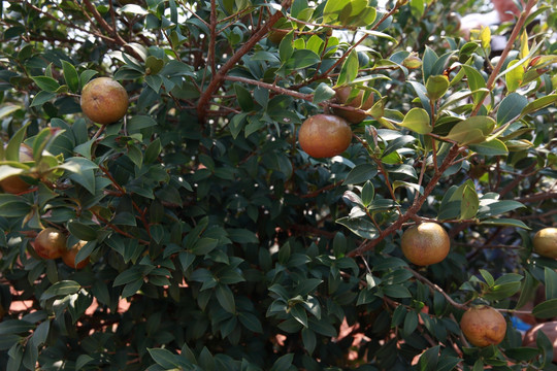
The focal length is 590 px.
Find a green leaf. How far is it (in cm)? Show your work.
Location: (505, 223)
Edges: (481, 222), (529, 227)
Span in pixels = √((529 − 481)² + (227 − 222)²) = 48 px
Actual span ≈ 7.0 cm
Distance = focal length × actual span / span in pixels = 590 × 7.0 / 48 = 86.0 cm
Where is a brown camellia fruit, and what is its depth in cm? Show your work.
Location: (324, 135)
Edges: (298, 137), (351, 133)
Span in pixels = √((351 − 298)² + (137 − 133)²) = 53 px
Actual span ≈ 7.3 cm
Distance = focal length × actual span / span in pixels = 590 × 7.3 / 53 = 81.3 cm
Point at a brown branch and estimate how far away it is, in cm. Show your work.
Location: (412, 207)
Edges: (355, 256), (459, 147)
Span in pixels = √((459 − 355)² + (256 − 147)²) = 151 px
Actual span ≈ 21.1 cm
Distance = focal length × actual span / span in pixels = 590 × 21.1 / 151 = 82.4 cm
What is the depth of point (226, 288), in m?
1.007
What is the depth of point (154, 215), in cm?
100.9
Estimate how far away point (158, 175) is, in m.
0.918
